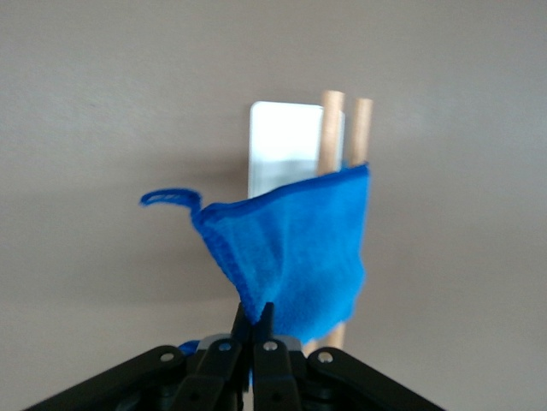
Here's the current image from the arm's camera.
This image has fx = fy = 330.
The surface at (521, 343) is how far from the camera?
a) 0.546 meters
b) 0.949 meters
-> a
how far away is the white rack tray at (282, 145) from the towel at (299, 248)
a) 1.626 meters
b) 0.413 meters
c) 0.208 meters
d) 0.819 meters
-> c
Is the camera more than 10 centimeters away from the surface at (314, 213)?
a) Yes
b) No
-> a
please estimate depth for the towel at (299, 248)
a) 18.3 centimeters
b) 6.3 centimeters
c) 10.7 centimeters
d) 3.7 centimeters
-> a
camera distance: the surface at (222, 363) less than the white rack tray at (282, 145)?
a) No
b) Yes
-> b
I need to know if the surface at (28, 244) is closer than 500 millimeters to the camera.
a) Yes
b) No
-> a
